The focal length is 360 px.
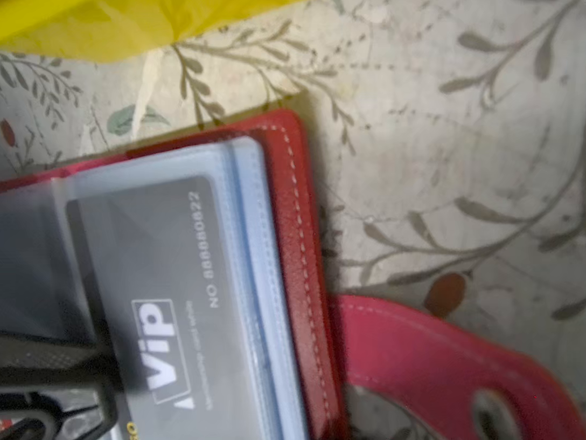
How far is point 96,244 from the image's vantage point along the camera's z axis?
10.7 centimetres

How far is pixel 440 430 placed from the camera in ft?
0.250

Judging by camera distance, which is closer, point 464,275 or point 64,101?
point 464,275

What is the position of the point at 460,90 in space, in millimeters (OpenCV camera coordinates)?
(34, -24, 71)

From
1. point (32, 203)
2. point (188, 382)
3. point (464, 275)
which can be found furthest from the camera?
point (32, 203)

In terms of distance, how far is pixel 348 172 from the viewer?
84 mm

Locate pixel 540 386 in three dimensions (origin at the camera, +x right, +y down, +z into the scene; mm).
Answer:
(51, 32, 65)

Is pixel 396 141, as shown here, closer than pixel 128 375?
Yes

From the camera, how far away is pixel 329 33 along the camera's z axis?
83 millimetres

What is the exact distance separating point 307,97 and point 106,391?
0.313ft

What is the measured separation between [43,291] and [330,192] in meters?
0.099

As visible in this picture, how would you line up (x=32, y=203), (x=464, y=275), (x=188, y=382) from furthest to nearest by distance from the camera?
(x=32, y=203) → (x=188, y=382) → (x=464, y=275)

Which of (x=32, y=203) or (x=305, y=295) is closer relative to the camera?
(x=305, y=295)

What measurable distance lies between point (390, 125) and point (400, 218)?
0.019 meters

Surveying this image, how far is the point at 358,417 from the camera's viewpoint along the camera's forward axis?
0.289 ft

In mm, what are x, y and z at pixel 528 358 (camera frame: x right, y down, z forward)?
(49, 27, 67)

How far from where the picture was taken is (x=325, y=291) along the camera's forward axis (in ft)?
0.277

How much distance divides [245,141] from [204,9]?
2.6cm

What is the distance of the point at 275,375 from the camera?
8.5cm

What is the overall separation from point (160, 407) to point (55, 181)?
0.218 ft

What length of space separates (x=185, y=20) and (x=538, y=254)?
3.48 inches

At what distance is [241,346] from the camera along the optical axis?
0.281 feet

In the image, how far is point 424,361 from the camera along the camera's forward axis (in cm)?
7.6
